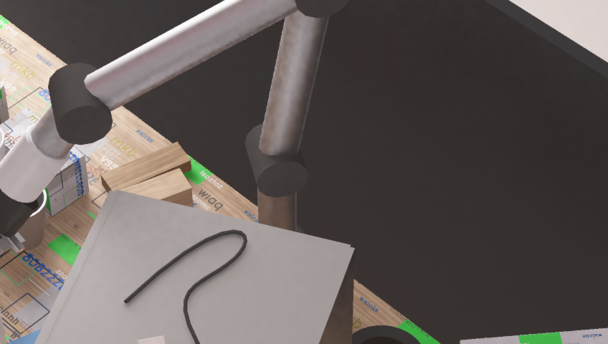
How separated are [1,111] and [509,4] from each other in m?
0.80

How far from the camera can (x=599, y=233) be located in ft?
8.02

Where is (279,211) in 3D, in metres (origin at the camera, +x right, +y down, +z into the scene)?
(-0.030, 0.049, 2.540)

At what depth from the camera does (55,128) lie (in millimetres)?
2344

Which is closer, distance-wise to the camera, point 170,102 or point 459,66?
point 459,66

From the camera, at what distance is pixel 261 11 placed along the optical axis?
2278mm

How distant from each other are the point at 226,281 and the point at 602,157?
477 mm

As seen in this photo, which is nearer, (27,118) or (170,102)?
(27,118)

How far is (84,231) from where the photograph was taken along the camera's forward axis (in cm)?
268.4

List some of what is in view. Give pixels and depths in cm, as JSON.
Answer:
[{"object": "block", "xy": [147, 168], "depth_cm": 273.1}]

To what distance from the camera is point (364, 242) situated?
2871 mm

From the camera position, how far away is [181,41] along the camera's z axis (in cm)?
229.7

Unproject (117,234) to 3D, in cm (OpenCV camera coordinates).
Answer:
(-20.7, 7.0, 225.4)

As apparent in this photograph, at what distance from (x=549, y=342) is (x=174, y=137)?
106.0cm

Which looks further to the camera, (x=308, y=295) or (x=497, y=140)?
(x=497, y=140)

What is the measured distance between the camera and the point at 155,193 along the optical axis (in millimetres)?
2670

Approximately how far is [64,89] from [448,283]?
69.3 cm

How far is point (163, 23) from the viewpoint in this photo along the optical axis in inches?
115.69
